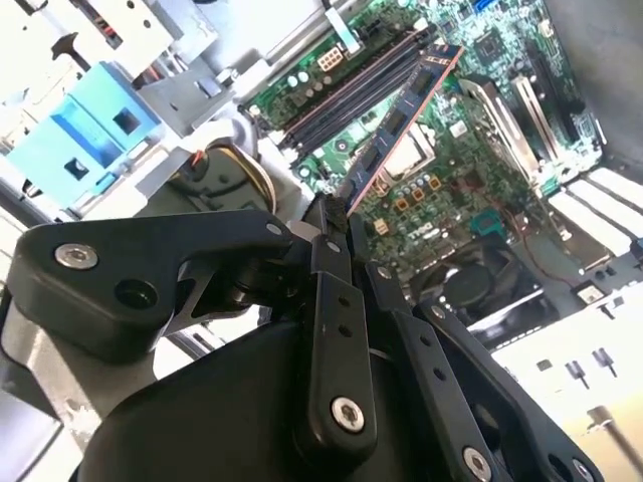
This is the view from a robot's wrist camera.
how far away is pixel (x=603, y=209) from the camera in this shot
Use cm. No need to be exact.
The camera sees pixel (x=603, y=209) at a depth of 34 centimeters.

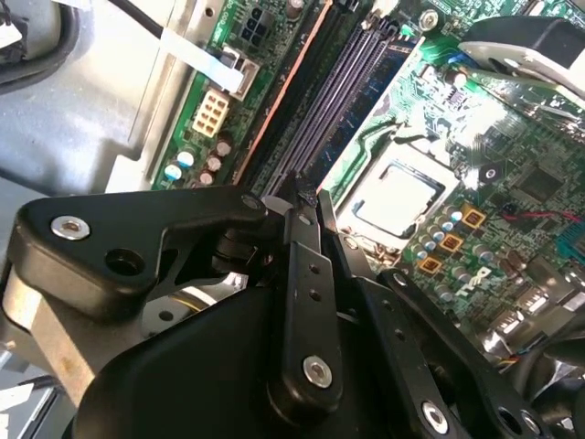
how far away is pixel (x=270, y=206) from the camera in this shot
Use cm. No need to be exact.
The camera sees pixel (x=270, y=206) at a depth of 13 centimeters.

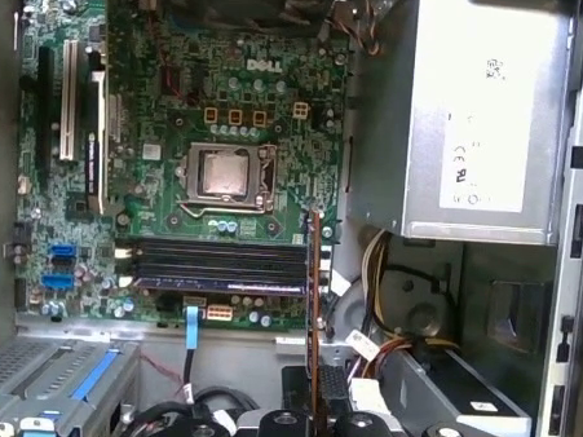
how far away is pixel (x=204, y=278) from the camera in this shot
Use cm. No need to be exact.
The camera sees pixel (x=204, y=278) at a depth of 38 centimeters.

